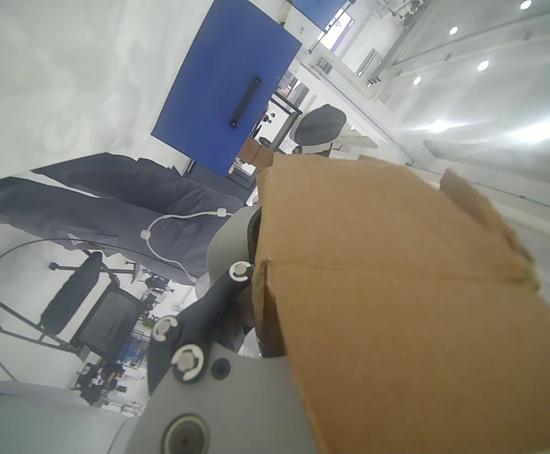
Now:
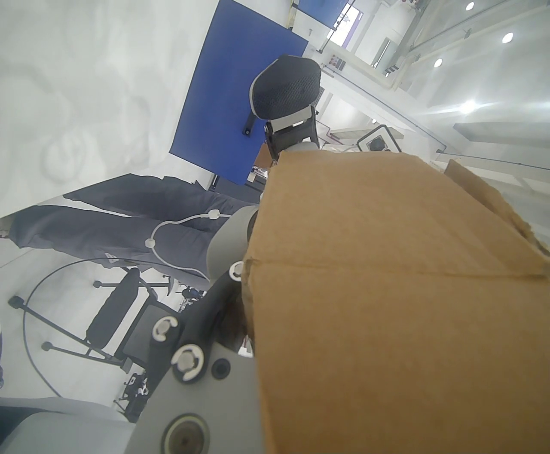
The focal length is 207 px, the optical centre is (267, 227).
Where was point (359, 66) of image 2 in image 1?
[344, 72]
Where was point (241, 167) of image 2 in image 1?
[225, 159]
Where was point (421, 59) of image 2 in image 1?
[402, 74]
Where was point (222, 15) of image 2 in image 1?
[220, 3]
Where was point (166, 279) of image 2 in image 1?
[130, 266]
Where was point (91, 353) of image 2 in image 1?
[44, 339]
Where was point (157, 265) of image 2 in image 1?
[129, 252]
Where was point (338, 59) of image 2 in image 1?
[326, 62]
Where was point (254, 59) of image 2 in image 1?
[247, 54]
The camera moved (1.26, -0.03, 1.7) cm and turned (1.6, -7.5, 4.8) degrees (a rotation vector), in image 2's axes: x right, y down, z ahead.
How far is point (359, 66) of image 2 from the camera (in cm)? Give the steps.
In image 1: (344, 72)
Lens distortion: too large to triangulate
Depth ~ 495.6 cm
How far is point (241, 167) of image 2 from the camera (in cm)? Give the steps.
In image 1: (225, 159)
Lens distortion: small
Without the rotation = (225, 159) rotated by (-1.6, 7.5, -4.8) degrees = (248, 169)
Disparity in x = 248 - 241 = 7 px, too small to triangulate
Depth ~ 60.5 cm
